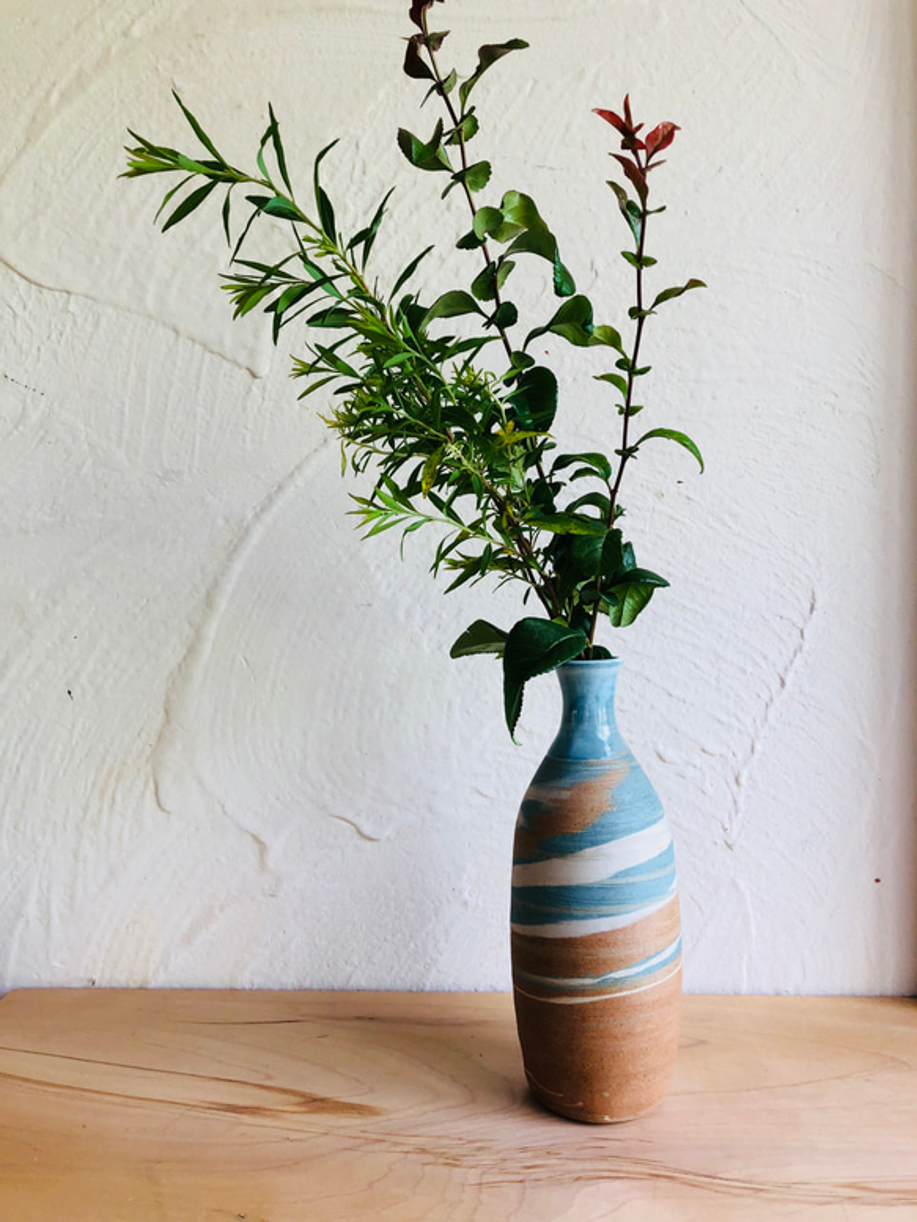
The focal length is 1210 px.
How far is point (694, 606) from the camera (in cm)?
74.5
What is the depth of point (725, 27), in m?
0.732
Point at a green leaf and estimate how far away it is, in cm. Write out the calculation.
Position in the image: (535, 658)
Edges: (504, 710), (560, 625)
Size in the image = √((560 - 504)² + (710 - 625)²) = 102 px
True size ≈ 4.7 cm
Depth = focal length · true size / size in the image = 1210 · 4.7 / 102 = 55.8 cm
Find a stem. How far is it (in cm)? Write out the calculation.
Position in the image: (629, 397)
Edges: (592, 647), (639, 156)
Size in the image = √((639 - 592)² + (647 - 156)²) = 493 px
True size ≈ 23.4 cm
Depth = focal length · true size / size in the image = 1210 · 23.4 / 493 = 57.4 cm
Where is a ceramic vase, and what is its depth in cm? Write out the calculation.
Position in the image: (593, 917)
Edges: (587, 662), (600, 1122)
Size in the image = √((600 - 587)² + (1122 - 662)²) = 460 px
True size ≈ 22.2 cm
Depth = focal length · true size / size in the image = 1210 · 22.2 / 460 = 58.4 cm
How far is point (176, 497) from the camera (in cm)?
75.8
